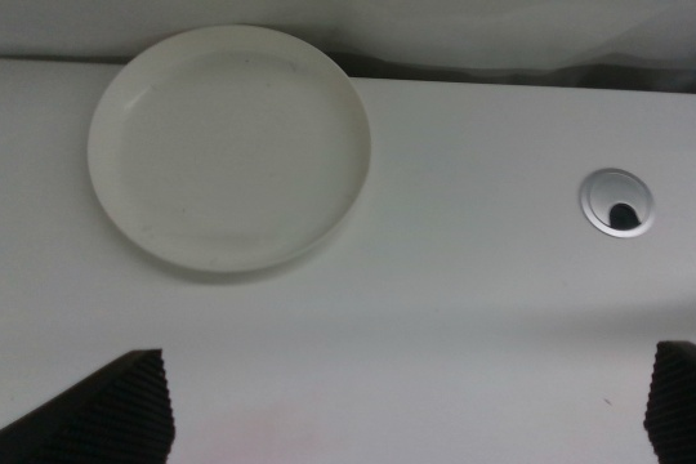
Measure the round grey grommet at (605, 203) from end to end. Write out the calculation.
True size ≈ 5.4 cm
Opposite edges: (581, 203), (652, 203)
Size in pixels = 652 - 581 = 71 px
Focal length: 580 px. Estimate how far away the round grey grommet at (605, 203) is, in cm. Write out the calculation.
Distance = focal length * true size / size in pixels = 580 * 5.4 / 71 = 44.1 cm
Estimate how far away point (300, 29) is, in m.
0.428
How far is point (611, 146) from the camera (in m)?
0.446
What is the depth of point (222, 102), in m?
0.418
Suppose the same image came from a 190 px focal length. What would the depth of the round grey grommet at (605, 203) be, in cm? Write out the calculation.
Distance = focal length * true size / size in pixels = 190 * 5.4 / 71 = 14.5 cm
